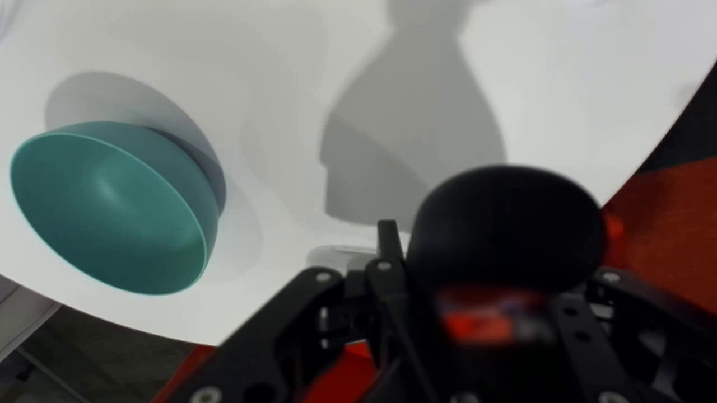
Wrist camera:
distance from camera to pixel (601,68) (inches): 10.6
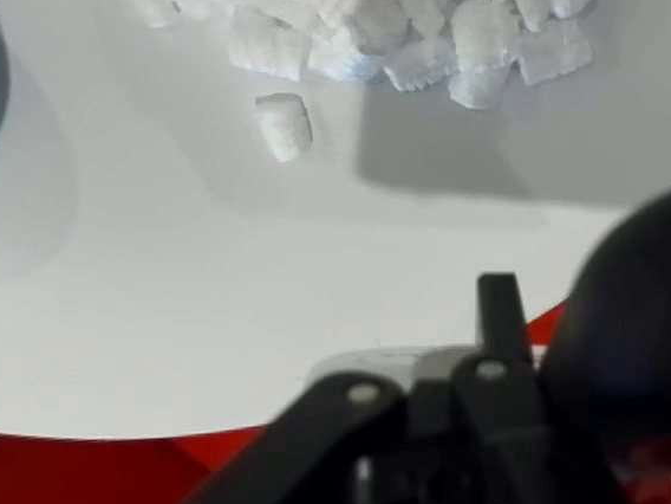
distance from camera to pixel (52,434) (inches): 22.1
